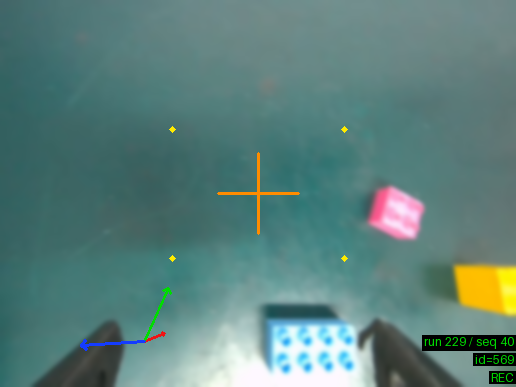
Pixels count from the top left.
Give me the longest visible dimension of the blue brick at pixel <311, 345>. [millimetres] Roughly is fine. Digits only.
66
